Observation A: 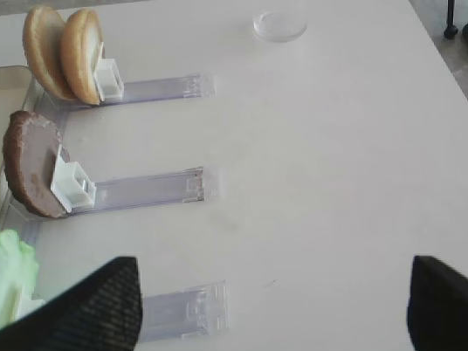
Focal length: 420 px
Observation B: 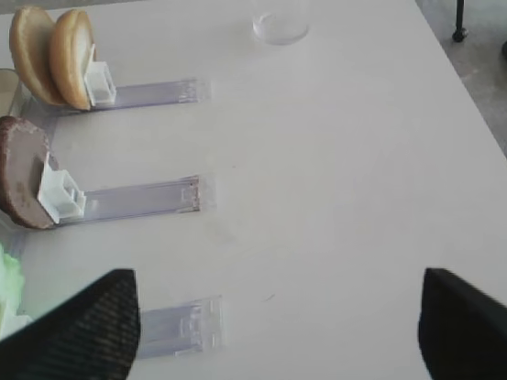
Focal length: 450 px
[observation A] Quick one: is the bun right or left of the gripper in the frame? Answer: Left
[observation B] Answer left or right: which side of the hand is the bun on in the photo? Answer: Left
